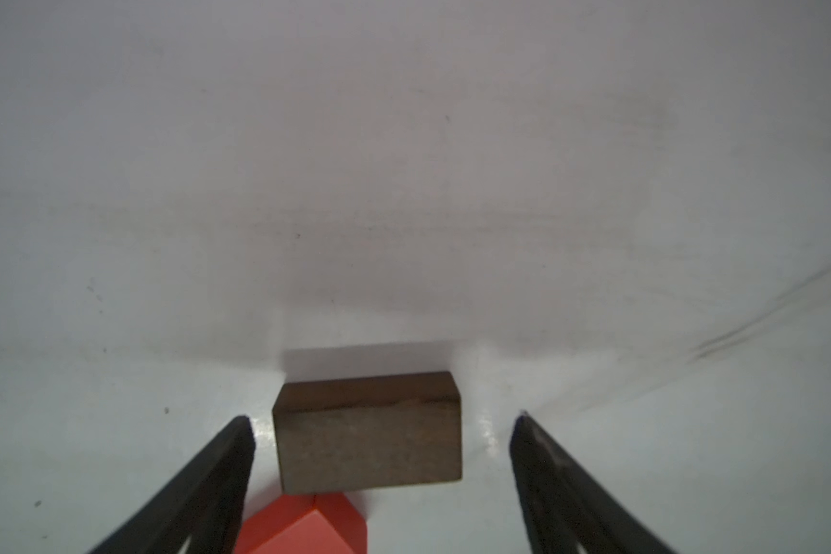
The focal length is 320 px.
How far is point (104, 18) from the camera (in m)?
0.09
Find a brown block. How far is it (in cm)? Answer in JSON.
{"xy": [367, 432], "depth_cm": 10.2}
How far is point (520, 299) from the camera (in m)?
0.11
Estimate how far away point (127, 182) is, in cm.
10.0
